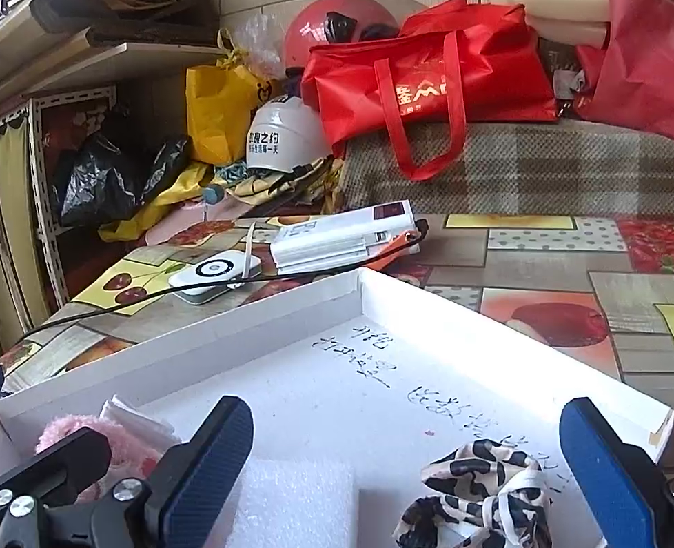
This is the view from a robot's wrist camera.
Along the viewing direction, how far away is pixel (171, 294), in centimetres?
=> 42.7 cm
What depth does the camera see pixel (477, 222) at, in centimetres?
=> 50.0 cm
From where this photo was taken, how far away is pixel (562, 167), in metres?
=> 0.572 m
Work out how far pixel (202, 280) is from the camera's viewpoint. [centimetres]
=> 41.9 cm
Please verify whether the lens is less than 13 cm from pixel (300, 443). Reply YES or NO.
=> NO
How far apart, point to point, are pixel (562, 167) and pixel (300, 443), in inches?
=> 22.3 in
